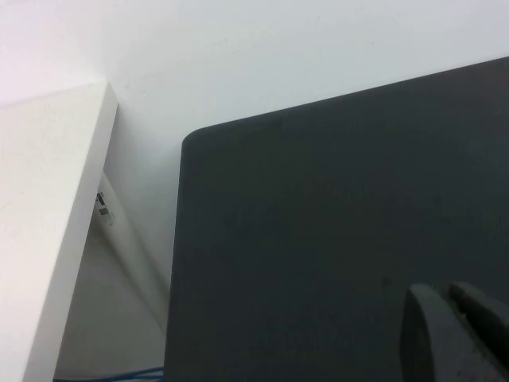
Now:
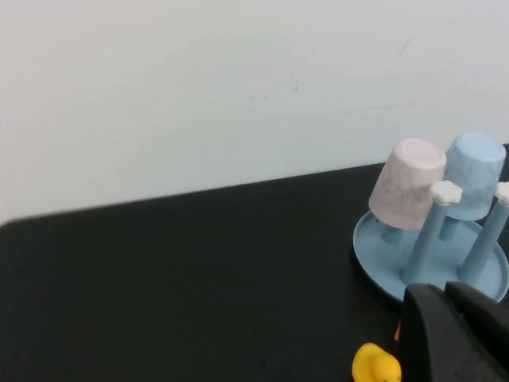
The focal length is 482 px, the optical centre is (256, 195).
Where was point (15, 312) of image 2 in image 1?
[202, 189]
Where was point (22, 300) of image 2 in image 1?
[207, 180]
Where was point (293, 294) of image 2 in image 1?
[470, 159]
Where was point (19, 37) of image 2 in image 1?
out of view
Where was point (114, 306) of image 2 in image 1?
[285, 180]
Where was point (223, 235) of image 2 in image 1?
[387, 118]
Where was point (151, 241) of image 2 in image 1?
[315, 129]
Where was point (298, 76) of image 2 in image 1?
out of view
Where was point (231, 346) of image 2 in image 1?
[403, 205]
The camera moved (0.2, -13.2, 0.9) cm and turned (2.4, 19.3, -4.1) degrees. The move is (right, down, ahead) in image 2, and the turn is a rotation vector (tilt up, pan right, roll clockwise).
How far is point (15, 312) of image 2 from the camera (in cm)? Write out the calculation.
Match in image 1: (202, 189)
Lens distortion: small
With the camera's turn undone = (202, 189) rotated by (-2.4, -19.3, 4.1) degrees = (24, 199)
Parallax in y = 199 - 312 = -113 px
Pixels from centre = 199 - 195 = 4 px
Depth = (focal length × move down - pixels from centre × move ahead) / parallax = (482 × (-13.2) - 4 × 0.9) / (-113) = (-6362.4 - 3.6) / (-113) = -6366 / (-113) = 56.3 cm
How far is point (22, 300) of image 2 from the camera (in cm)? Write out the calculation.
Match in image 1: (207, 180)
Lens distortion: small
With the camera's turn undone = (207, 180) rotated by (-2.4, -19.3, 4.1) degrees = (31, 190)
Parallax in y = 190 - 300 = -110 px
Pixels from centre = 190 - 195 = -5 px
Depth = (focal length × move down - pixels from centre × move ahead) / parallax = (482 × (-13.2) - (-5) × 0.9) / (-110) = (-6362.4 - (-4.5)) / (-110) = -6357.9 / (-110) = 57.8 cm
